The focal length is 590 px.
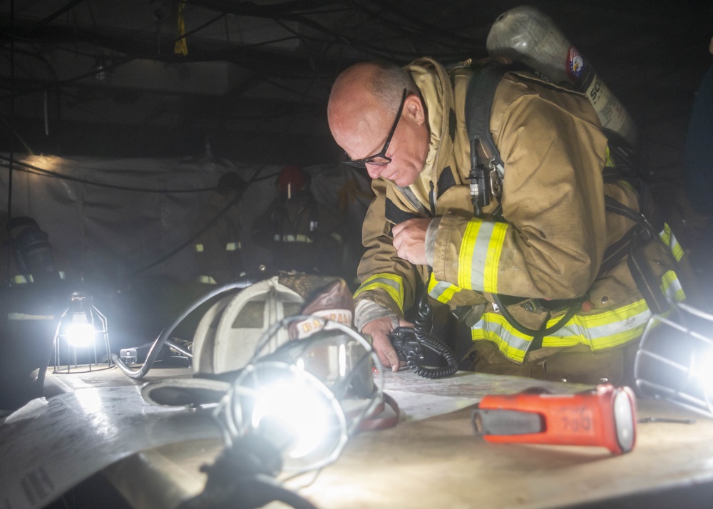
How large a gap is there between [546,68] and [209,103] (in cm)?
519

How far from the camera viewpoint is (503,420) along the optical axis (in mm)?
1190

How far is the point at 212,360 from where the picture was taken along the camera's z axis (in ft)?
4.58

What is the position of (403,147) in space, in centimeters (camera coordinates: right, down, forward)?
(18, -42, 232)

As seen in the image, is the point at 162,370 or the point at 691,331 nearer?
the point at 691,331

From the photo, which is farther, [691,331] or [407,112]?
[407,112]

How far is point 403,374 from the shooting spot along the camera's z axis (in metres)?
2.36

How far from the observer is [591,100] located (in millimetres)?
2391

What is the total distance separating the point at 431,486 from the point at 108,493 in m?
0.83

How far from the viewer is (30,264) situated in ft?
17.7

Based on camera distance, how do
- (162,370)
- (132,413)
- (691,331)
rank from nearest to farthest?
(691,331), (132,413), (162,370)

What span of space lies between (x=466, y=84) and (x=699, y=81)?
204 inches

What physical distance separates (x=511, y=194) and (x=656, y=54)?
504 centimetres

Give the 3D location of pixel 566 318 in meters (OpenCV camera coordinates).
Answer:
(0.81, 0.25, 2.29)

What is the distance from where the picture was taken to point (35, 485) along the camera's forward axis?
48.9 inches

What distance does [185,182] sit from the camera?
7113mm

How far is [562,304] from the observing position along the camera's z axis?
7.33 feet

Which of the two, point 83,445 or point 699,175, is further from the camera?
point 699,175

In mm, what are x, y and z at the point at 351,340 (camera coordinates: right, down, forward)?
(-13, 209, 1437)

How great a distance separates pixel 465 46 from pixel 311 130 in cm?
252

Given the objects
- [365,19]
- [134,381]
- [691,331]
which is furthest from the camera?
[365,19]

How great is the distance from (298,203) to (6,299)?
4.22 metres

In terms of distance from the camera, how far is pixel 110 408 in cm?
173
